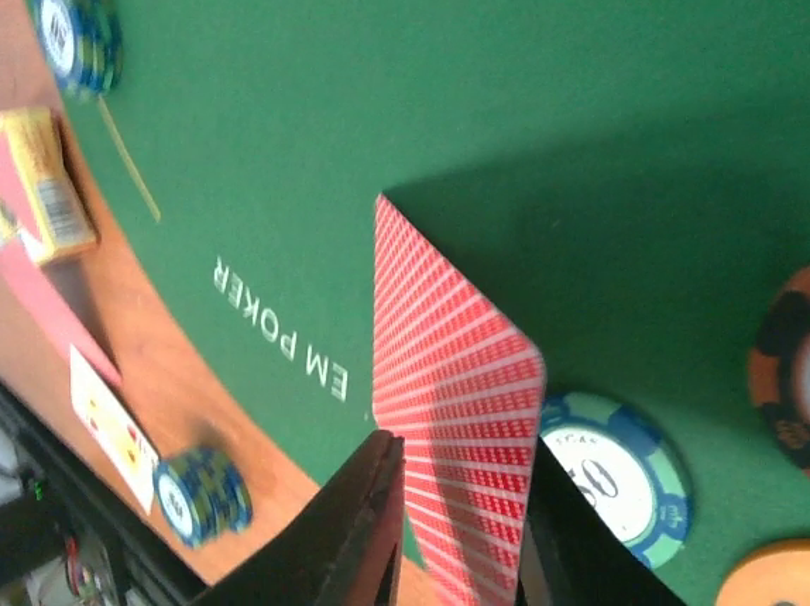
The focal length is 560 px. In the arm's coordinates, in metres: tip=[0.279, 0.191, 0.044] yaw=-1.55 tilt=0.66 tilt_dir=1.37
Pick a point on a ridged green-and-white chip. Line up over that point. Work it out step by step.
Ridged green-and-white chip: at (614, 471)
Going straight down, the gripper lands at: (458, 462)
Gap right in the picture: about 0.017 m
Gap up in the picture: about -0.010 m
Picture right, in the arm's axes = (cos(yaw), sin(yaw)) = (cos(-1.55), sin(-1.55)) = (0.021, -1.000)
Picture up, in the arm's axes = (-sin(yaw), cos(yaw)) = (1.000, 0.021)
Move = gap right * picture right + gap up * picture up = 0.017 * (0.021, -1.000) + (-0.010) * (1.000, 0.021) = (-0.010, -0.017) m
Goal = tip + move = (0.279, 0.191) + (-0.010, -0.017) = (0.269, 0.174) m
Length of the move = sqrt((-0.010)^2 + (-0.017)^2) = 0.01972 m
Lined up to begin with (within 0.02 m)? 0.01972 < 0.02, so yes
